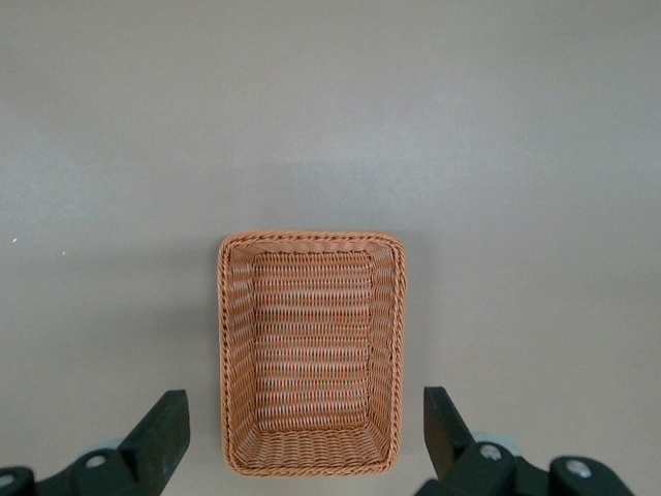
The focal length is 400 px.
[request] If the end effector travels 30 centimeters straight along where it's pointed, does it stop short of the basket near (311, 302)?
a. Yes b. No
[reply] a
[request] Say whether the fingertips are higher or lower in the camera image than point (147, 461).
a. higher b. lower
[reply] a
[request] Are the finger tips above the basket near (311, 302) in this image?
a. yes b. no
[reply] b
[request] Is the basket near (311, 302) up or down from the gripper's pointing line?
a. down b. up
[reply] a
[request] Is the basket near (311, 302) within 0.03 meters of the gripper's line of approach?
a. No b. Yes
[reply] a
